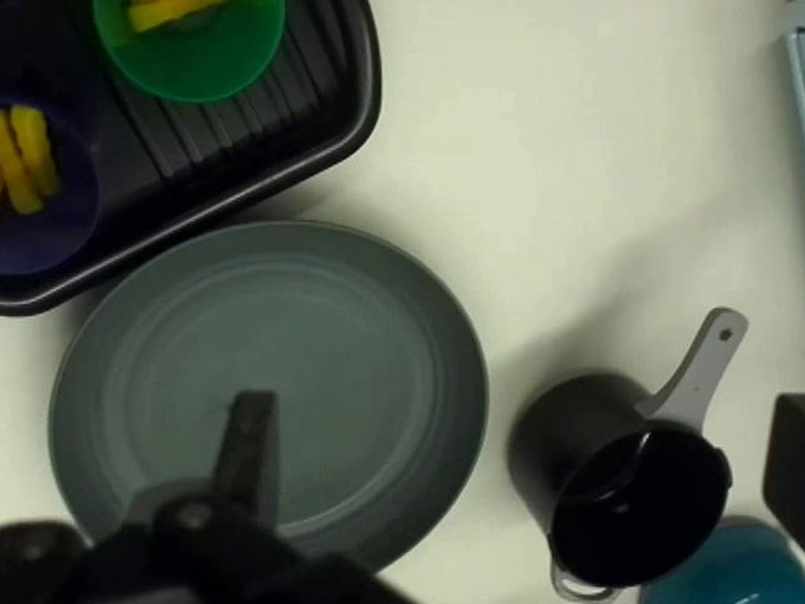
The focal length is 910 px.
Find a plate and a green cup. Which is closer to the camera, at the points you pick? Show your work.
Plate: at (293, 309), depth ≈ 52.0 cm
Green cup: at (205, 55), depth ≈ 42.2 cm
Depths: 42.2 < 52.0
Closer to the camera: green cup
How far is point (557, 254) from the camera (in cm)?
54.7
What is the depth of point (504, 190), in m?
0.52
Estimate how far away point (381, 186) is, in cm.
50.8
